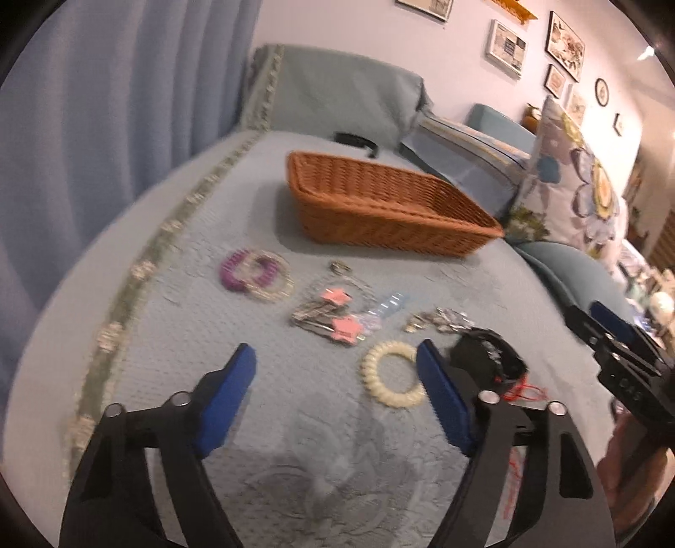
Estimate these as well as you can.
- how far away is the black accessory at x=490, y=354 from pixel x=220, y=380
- Close to 173 millimeters.
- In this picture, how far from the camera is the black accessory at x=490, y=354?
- About 159 millimeters from the camera.
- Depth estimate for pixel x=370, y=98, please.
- Pixel x=370, y=98 sits about 958 millimeters away.
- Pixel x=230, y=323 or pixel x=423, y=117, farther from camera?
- That would be pixel x=423, y=117.
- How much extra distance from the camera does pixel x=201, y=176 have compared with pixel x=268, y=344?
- About 230 millimeters.
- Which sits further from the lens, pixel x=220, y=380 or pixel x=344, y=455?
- Pixel x=344, y=455 is the more distant one.
